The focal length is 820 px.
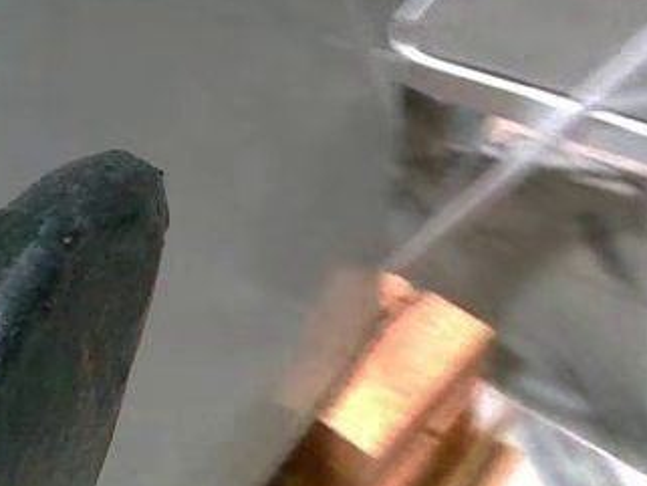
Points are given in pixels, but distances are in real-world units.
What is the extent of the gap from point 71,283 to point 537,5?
0.964 meters

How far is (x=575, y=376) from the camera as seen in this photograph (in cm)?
104.1

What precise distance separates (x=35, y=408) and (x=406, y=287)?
83.9 centimetres

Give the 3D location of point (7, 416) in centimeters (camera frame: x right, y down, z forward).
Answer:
(-2.4, 1.3, 6.6)

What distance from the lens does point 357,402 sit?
80.3 cm

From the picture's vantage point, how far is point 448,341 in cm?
85.2

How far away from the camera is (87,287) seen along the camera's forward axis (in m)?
0.078

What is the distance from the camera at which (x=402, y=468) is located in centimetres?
82.4

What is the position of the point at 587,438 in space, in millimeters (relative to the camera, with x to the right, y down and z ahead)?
(316, 231, 977)

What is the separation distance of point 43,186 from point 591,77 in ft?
2.743

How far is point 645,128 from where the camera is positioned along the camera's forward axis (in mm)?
776

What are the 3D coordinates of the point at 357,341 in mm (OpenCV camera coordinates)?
(35, 96, 812)

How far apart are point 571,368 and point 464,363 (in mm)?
269

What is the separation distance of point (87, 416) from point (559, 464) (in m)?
0.950

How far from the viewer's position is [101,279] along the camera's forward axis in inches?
3.23

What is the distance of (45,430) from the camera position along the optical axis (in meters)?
0.073

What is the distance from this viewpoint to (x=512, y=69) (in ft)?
2.762
